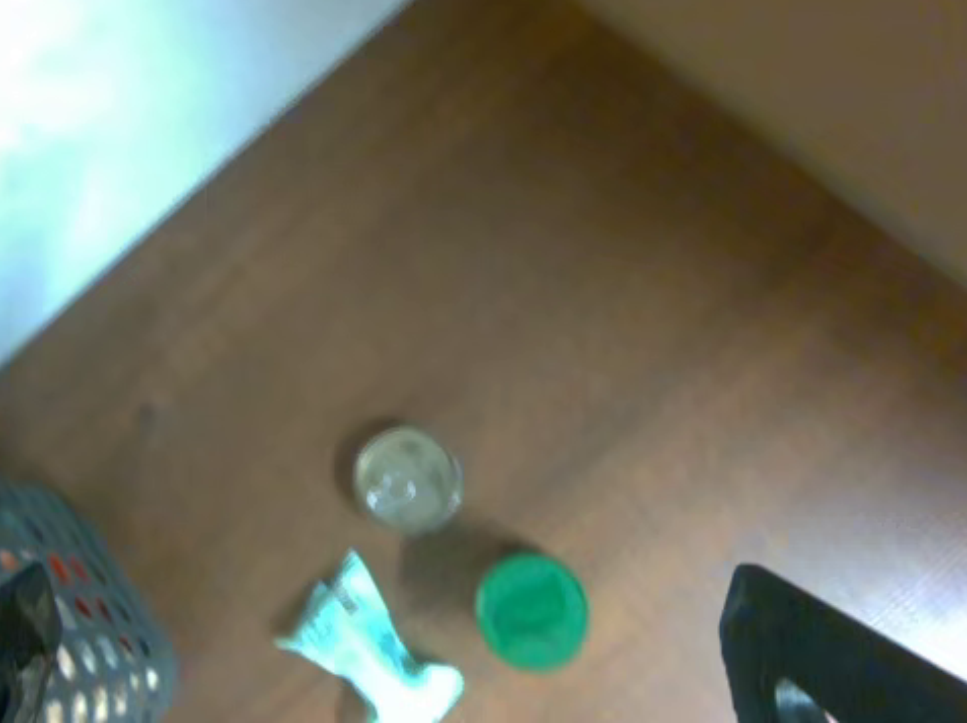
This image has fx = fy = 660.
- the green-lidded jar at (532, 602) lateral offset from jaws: Right 3.2 in.
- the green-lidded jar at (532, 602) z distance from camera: 15.3 in.
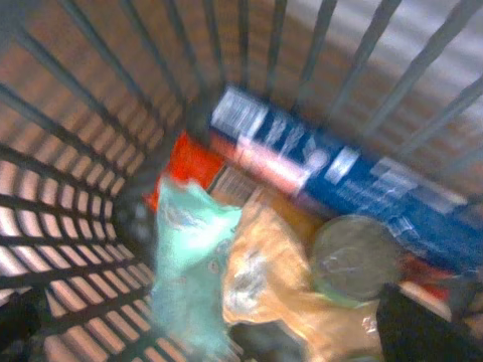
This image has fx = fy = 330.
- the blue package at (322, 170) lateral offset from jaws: Right 3.8 in.
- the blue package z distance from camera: 11.8 in.
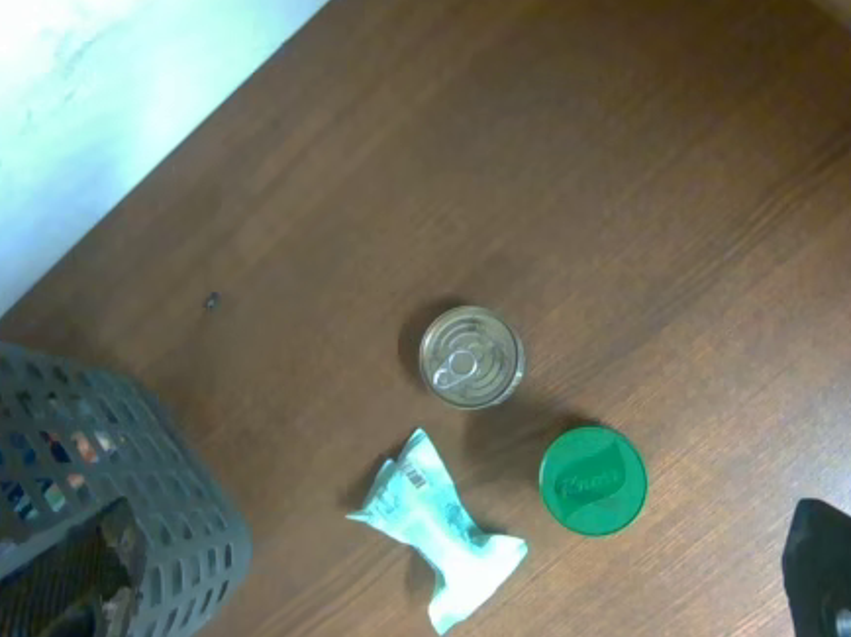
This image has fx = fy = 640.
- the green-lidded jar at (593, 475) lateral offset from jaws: Right 3.0 in.
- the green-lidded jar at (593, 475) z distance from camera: 15.3 in.
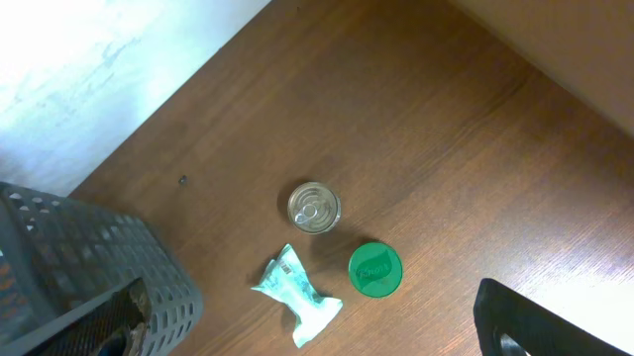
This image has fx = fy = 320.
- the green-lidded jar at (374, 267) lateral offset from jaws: Right 2.8 in.
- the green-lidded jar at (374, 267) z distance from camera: 15.3 in.
